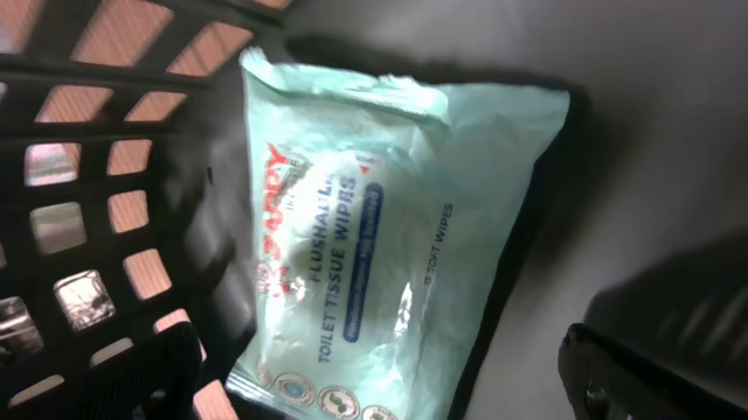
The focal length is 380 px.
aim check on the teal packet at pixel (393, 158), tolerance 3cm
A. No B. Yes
A
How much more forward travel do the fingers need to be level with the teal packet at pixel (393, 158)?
16mm
